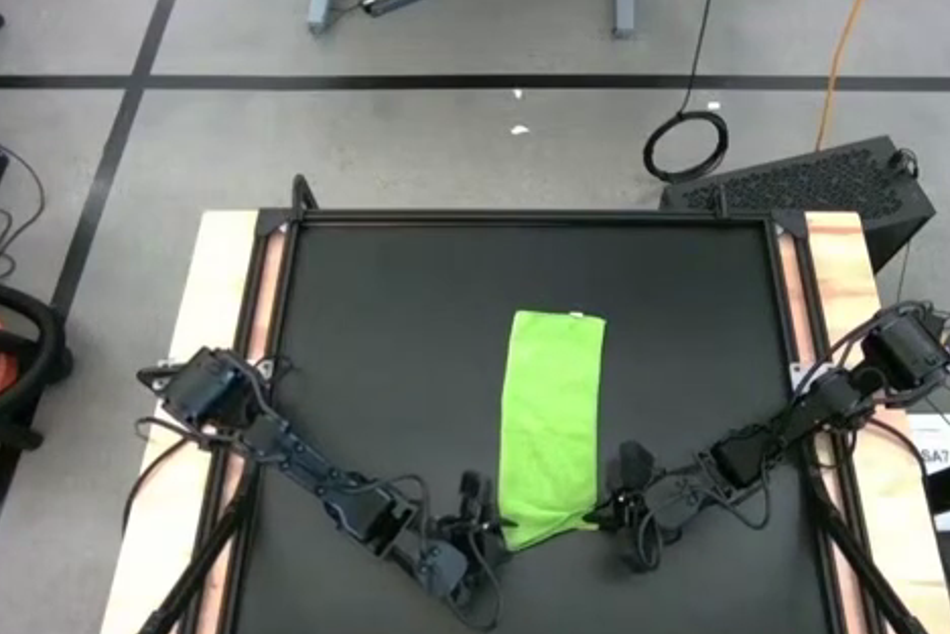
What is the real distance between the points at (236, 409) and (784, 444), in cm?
71.7
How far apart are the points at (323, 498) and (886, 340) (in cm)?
63.4
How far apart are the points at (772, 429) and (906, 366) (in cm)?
16.3
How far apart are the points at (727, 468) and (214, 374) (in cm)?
61.5
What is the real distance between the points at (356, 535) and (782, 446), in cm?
51.3
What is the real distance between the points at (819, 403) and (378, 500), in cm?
51.8
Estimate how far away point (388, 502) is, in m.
0.793
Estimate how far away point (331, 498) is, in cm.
74.5
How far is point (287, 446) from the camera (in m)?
0.689
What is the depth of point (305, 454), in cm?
70.7
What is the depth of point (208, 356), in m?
0.674
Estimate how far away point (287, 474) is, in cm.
69.7
